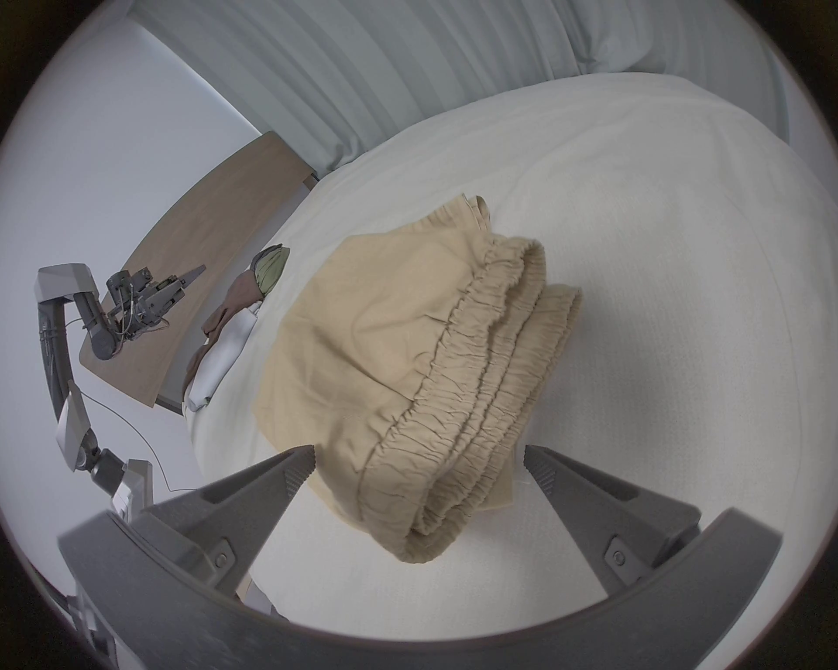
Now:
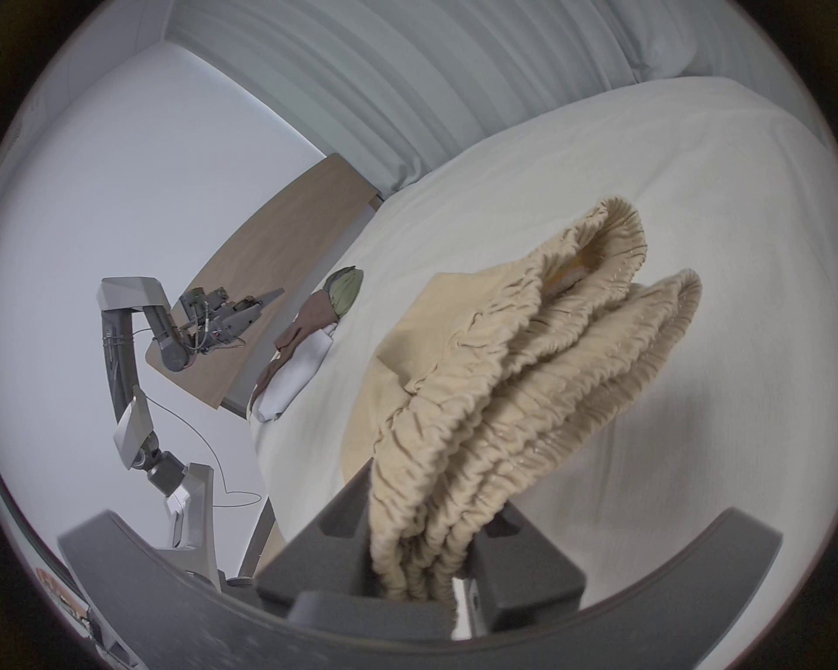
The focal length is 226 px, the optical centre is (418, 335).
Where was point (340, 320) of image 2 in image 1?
[265, 298]
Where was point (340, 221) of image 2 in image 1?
[272, 201]
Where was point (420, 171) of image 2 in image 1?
[357, 151]
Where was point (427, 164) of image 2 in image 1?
[364, 144]
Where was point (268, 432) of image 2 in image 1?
[200, 419]
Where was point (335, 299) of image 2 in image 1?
[260, 277]
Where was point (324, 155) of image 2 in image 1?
[260, 132]
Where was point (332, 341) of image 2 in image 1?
[256, 318]
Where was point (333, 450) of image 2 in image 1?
[253, 419]
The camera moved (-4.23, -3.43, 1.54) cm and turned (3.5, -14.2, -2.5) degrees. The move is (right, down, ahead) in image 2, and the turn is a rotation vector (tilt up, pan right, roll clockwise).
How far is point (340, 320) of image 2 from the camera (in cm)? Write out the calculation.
In image 1: (265, 298)
Lens distortion: too large to triangulate
Depth by eye ≈ 55.3 cm
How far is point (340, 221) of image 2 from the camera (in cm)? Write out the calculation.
In image 1: (272, 201)
Lens distortion: too large to triangulate
Depth by eye ≈ 116.0 cm
